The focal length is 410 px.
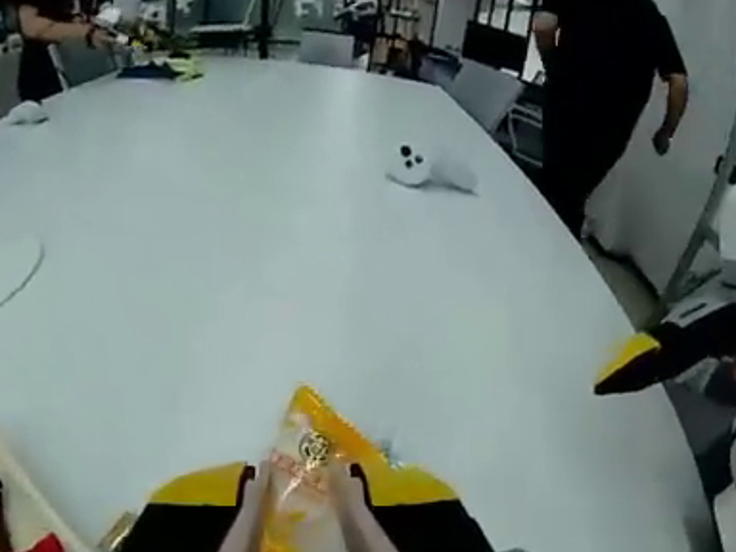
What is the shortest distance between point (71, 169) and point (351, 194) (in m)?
0.387

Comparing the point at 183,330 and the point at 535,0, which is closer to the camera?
the point at 183,330

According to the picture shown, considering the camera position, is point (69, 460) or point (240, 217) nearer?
point (69, 460)

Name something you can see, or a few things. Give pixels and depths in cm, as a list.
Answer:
- orange snack packet (303, 476): 13.0 cm
- white table (225, 242): 35.7 cm
- white controller (420, 165): 53.7 cm

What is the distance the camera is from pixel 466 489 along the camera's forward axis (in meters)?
0.209

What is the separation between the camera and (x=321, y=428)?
0.483ft

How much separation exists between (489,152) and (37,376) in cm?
82.7

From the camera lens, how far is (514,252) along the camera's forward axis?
45.4 centimetres

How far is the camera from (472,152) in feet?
2.496

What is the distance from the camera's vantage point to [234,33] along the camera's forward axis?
1527mm

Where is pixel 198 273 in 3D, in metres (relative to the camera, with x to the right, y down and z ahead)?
(-0.140, -0.002, 0.314)

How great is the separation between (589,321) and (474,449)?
0.731 feet

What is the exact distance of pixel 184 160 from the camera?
497 millimetres

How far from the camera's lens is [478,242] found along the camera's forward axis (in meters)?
0.452

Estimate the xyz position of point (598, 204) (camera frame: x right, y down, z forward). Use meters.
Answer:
(1.577, -0.467, 2.381)

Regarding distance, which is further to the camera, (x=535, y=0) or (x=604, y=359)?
(x=535, y=0)

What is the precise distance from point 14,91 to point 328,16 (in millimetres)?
4337

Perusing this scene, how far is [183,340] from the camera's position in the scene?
254 millimetres
